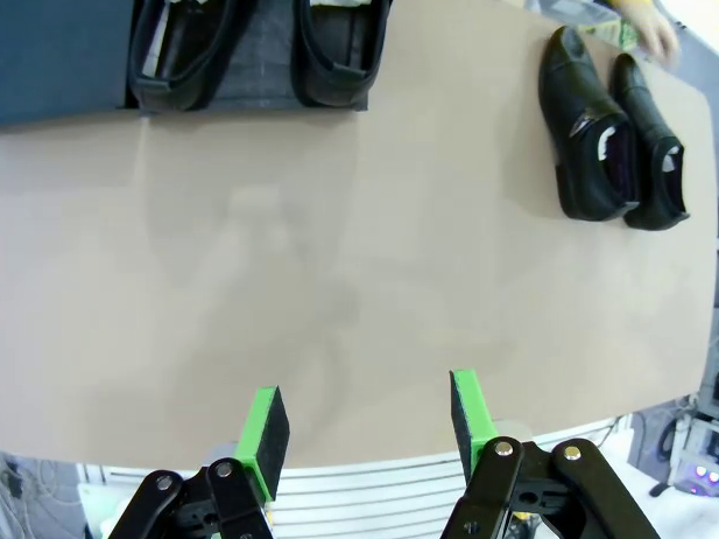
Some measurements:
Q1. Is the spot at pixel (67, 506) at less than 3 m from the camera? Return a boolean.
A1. True

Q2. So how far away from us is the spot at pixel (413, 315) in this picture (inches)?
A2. 18.4 in.

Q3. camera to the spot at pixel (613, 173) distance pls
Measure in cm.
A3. 44.0 cm.

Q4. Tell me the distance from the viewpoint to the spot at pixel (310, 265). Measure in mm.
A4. 438 mm.

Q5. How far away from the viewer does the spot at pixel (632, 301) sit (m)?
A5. 0.552 m.

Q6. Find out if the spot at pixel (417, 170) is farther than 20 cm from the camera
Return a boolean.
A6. True

